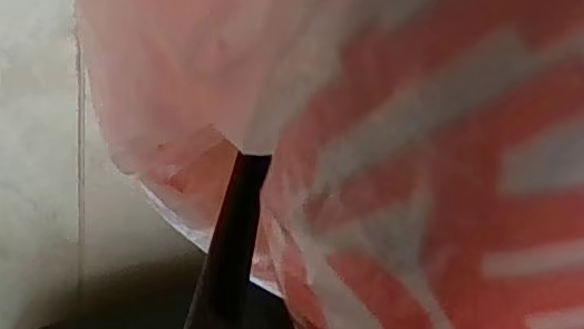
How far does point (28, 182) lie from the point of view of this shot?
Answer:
18.1 inches
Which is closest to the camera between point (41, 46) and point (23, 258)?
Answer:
Point (41, 46)
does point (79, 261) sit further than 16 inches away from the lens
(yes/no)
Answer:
Yes
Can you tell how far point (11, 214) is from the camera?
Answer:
19.0 inches
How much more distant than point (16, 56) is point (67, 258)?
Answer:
5.7 inches
